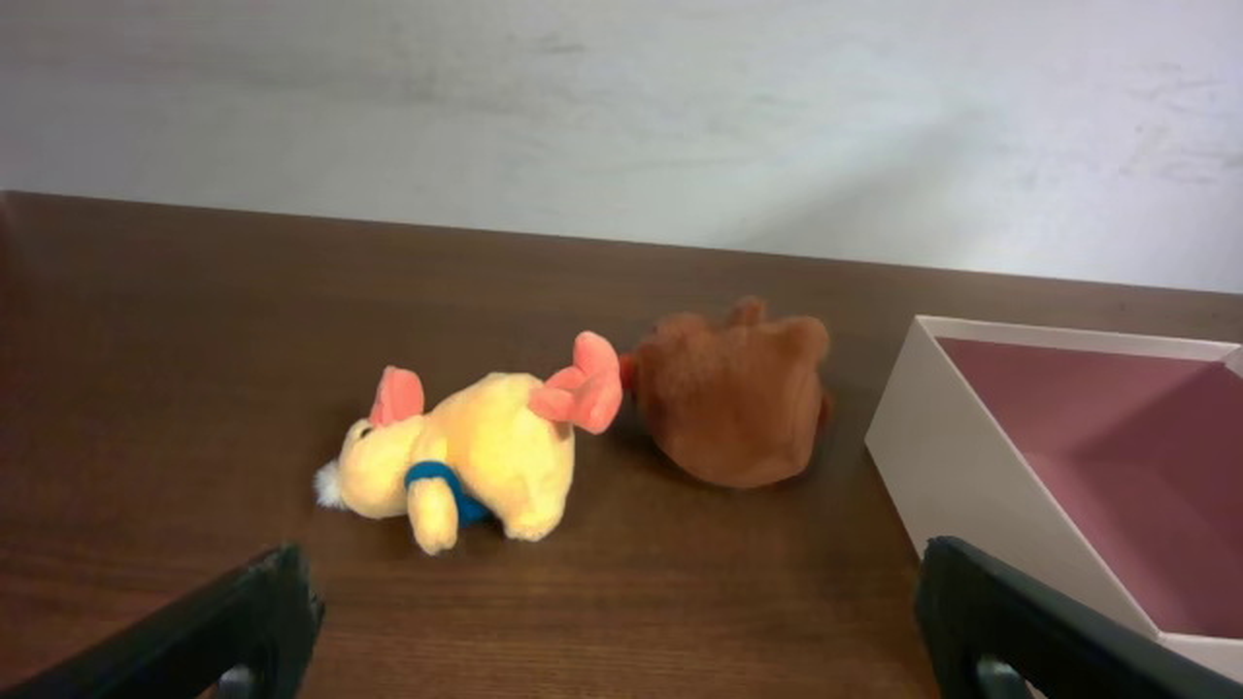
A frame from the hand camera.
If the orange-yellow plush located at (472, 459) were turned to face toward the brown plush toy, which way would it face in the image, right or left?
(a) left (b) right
b
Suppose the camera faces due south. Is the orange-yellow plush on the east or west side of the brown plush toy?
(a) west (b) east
b
